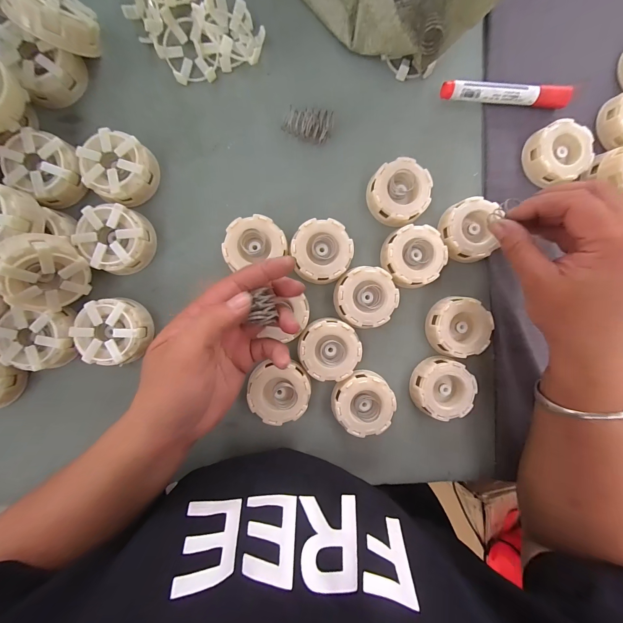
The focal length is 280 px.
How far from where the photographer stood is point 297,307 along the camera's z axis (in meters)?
0.27

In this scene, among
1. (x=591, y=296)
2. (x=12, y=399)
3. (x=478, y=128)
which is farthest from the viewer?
(x=478, y=128)

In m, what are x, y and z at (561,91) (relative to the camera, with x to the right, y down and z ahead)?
(0.250, -0.220, 0.279)

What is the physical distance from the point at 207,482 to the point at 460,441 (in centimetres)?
26.0

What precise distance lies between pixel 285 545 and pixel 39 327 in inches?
10.55

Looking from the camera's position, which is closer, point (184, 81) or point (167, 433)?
point (167, 433)

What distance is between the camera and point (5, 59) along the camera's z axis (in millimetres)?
229

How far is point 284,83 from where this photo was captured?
11.13 inches

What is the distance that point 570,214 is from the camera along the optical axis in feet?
0.67

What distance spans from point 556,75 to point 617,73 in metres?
0.06

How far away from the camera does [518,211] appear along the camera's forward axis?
23.3cm

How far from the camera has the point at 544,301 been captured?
8.79 inches

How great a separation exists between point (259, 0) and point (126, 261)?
28.4 cm

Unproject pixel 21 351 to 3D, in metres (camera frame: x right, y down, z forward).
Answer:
(-0.247, 0.034, 0.238)

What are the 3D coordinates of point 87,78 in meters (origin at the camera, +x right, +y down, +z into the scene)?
(-0.210, -0.218, 0.261)

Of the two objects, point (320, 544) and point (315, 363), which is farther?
point (315, 363)

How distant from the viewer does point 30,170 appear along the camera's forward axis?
0.24 metres

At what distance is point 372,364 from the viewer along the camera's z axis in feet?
0.98

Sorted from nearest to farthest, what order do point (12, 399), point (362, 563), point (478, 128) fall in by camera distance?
1. point (362, 563)
2. point (12, 399)
3. point (478, 128)

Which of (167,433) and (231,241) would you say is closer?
(167,433)

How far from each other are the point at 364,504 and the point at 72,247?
321 mm

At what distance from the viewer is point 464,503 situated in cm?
63.3

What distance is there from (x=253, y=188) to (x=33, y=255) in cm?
18.7
